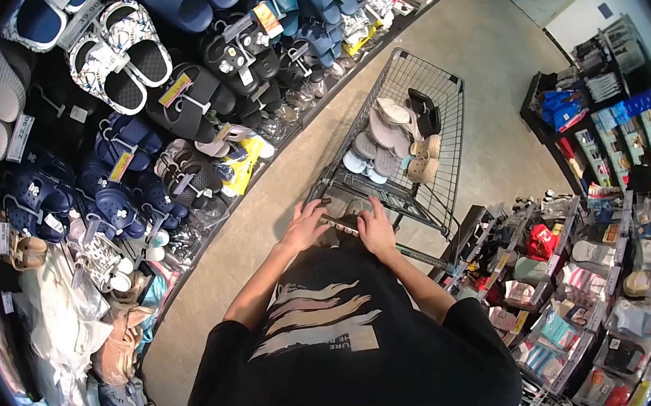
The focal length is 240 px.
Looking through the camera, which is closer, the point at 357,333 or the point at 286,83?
the point at 357,333

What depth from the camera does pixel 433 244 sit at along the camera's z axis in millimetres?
1586

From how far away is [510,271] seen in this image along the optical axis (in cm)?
100.7

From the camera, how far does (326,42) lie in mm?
1021

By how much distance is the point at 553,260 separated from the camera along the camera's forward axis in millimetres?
634

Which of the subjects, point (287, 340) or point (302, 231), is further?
point (302, 231)

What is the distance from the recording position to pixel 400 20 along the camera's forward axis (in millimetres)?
1625

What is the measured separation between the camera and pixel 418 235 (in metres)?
1.596

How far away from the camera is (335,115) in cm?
162.3

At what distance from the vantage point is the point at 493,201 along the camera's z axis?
1636 mm

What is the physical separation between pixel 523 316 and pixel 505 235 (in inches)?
26.53

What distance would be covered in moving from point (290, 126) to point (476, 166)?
4.845 ft

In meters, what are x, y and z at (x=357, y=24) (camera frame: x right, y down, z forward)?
(0.166, -0.977, 1.060)

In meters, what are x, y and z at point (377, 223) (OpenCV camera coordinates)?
(0.139, 0.056, 0.639)

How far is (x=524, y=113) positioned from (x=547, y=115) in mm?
353

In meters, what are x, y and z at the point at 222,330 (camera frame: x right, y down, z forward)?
(-0.194, 0.237, 0.378)

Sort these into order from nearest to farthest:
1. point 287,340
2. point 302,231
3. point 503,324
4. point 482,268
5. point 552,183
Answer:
point 287,340
point 302,231
point 503,324
point 482,268
point 552,183

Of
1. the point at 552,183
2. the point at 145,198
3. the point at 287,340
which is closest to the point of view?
the point at 287,340

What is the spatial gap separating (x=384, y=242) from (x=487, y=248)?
4.008 feet

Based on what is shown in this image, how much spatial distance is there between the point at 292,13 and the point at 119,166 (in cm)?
82.6

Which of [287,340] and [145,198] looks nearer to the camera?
[287,340]

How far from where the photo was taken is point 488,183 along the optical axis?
5.367 ft

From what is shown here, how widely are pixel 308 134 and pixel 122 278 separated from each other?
1.406m
